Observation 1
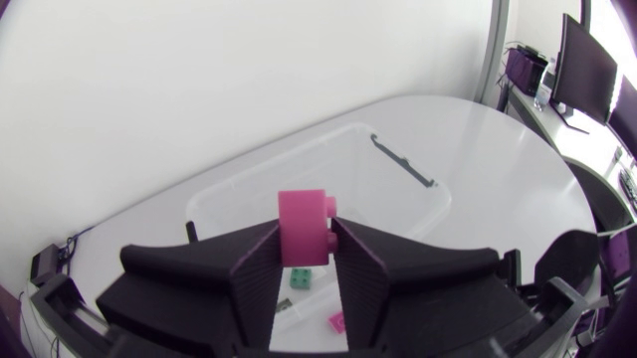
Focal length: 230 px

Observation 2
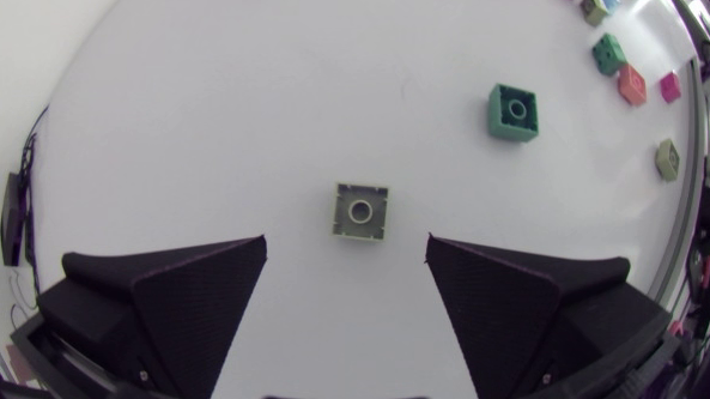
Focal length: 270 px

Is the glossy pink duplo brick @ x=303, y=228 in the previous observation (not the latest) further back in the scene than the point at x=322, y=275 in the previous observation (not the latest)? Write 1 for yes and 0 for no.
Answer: 0
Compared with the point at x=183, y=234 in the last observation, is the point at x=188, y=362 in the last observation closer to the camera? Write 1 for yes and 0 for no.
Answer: 1
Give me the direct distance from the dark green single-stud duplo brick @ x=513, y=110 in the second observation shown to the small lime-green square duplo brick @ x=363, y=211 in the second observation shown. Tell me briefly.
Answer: About 12.3 centimeters, straight-line.
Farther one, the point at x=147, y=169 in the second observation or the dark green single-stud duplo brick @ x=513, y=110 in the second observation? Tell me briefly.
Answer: It's the point at x=147, y=169 in the second observation.
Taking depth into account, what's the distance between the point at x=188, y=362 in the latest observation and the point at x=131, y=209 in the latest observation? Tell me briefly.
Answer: It comes to 22.5 centimeters.
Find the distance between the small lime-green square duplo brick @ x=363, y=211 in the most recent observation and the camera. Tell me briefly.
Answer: Close to 15.6 centimeters.
